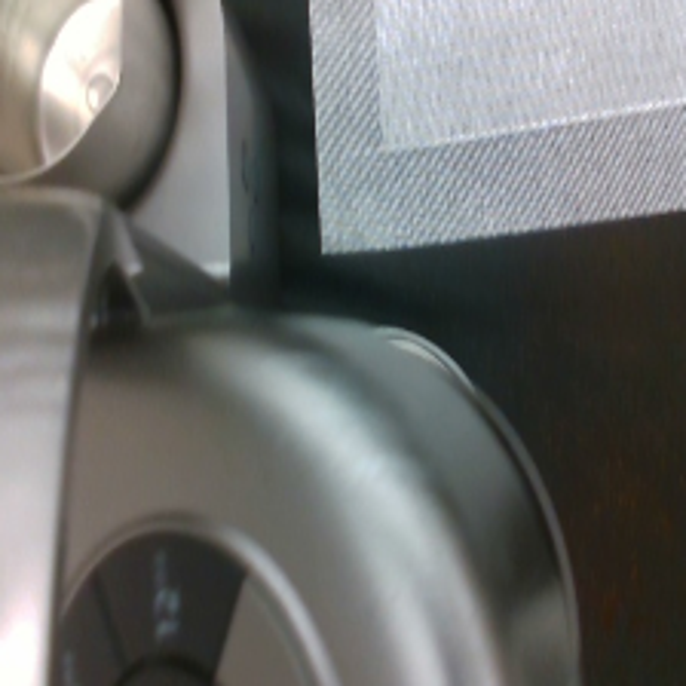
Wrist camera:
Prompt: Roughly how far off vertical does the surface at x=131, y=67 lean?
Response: 3°.

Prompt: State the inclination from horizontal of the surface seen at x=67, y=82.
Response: 5°.

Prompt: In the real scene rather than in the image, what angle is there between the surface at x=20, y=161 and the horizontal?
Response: 48°.

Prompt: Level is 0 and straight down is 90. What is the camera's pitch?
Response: 82°.

